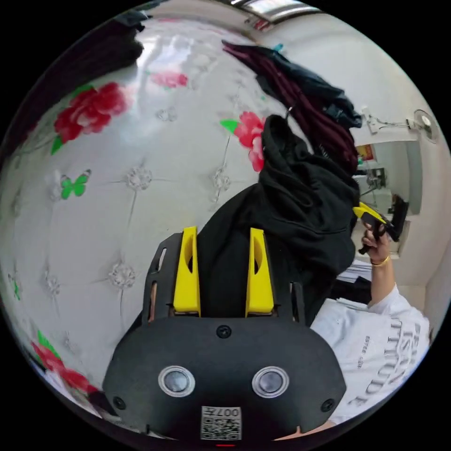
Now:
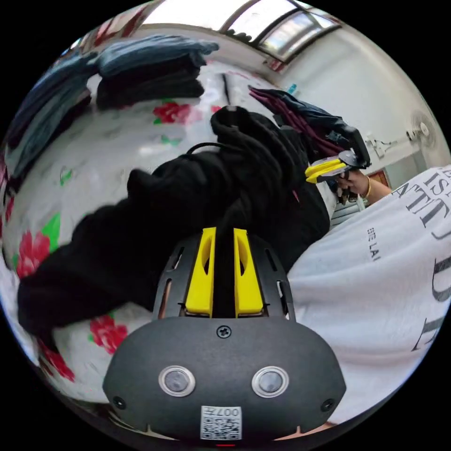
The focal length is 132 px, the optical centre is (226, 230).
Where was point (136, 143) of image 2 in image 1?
out of view
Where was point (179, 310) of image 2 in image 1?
on the gripper
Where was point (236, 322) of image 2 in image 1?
on the gripper
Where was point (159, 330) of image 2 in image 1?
on the gripper
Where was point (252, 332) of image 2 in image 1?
on the gripper
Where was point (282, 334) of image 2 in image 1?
on the gripper
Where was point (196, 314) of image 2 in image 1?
on the gripper
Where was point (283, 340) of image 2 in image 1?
on the gripper
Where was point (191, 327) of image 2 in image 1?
on the gripper
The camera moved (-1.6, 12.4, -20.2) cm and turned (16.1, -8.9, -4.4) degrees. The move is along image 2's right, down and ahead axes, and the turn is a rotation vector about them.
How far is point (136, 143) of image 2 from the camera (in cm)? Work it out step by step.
Match in image 1: out of view, so can't triangulate
Depth ≈ 21.1 cm
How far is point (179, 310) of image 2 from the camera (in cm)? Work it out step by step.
Match in image 1: it moves with the camera, so can't triangulate
Depth ≈ 5.8 cm
